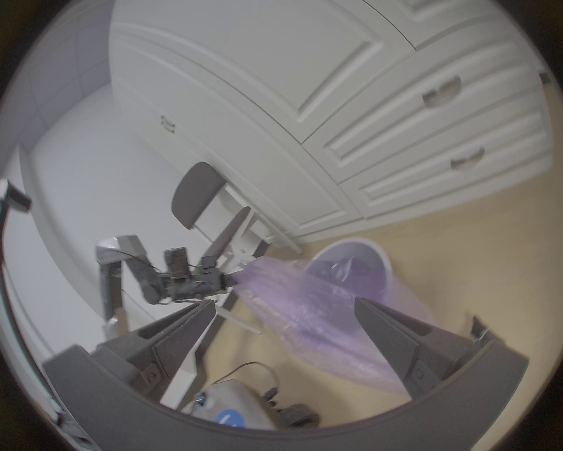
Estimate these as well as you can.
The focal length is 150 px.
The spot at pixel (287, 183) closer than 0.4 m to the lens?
No
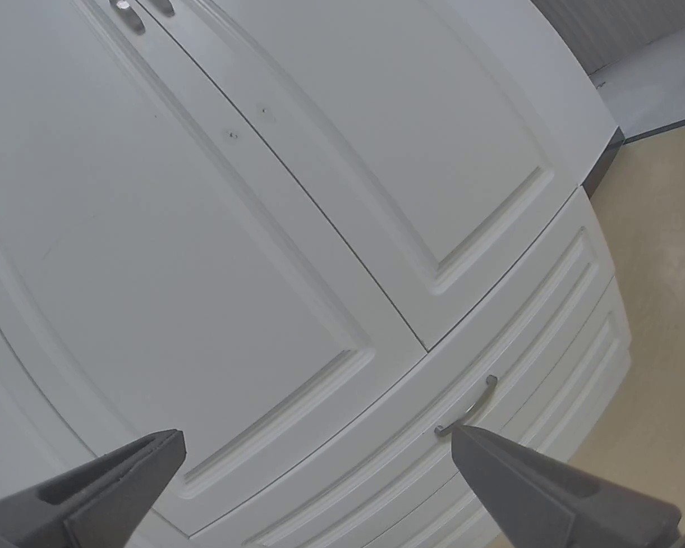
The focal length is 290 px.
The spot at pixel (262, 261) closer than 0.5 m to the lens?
Yes
